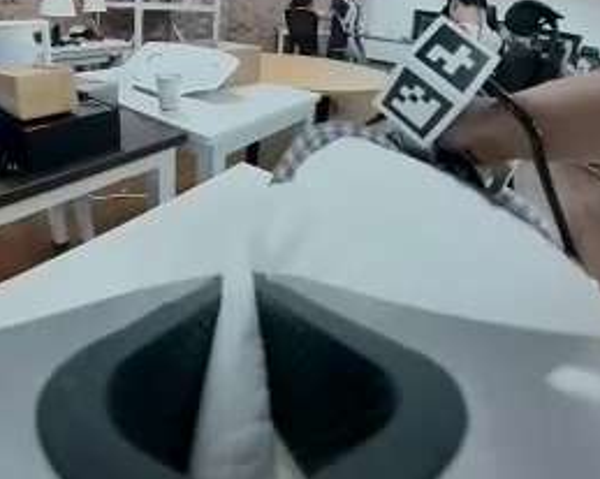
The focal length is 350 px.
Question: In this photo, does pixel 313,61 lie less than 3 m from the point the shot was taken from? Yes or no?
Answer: yes

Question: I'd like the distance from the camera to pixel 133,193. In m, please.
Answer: 1.83

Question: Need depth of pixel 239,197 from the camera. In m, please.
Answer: 0.54

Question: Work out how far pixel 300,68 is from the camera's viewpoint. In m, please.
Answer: 1.60

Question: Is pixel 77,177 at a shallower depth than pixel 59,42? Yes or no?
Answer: yes

